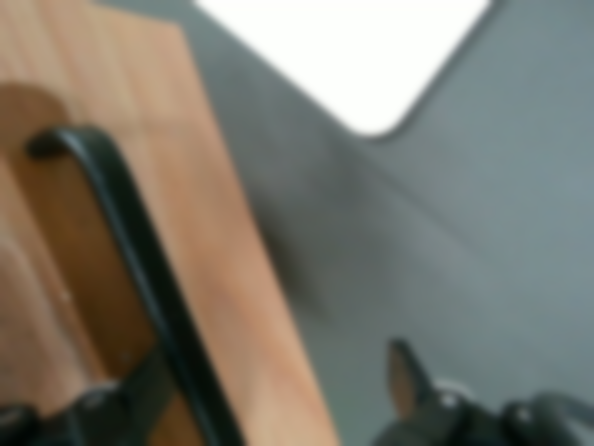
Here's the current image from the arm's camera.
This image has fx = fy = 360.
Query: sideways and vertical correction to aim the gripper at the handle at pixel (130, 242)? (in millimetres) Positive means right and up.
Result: -47, +51
